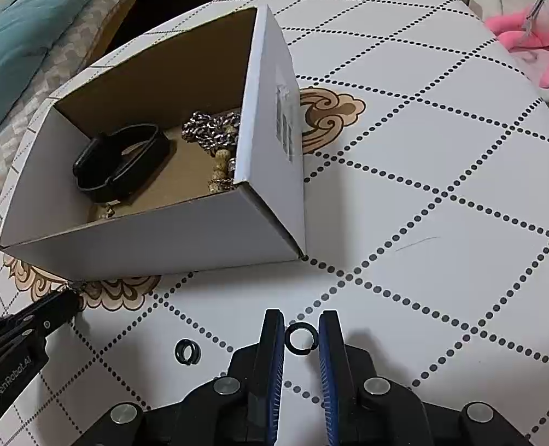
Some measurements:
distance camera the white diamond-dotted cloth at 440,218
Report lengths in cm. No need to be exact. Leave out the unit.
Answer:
15
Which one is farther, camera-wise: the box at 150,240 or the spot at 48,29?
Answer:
spot at 48,29
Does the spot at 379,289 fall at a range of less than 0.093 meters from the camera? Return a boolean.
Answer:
false
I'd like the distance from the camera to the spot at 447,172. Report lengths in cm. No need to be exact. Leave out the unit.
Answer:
15
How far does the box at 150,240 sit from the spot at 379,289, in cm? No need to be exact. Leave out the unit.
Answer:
10
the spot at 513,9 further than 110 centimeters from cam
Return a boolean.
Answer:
false
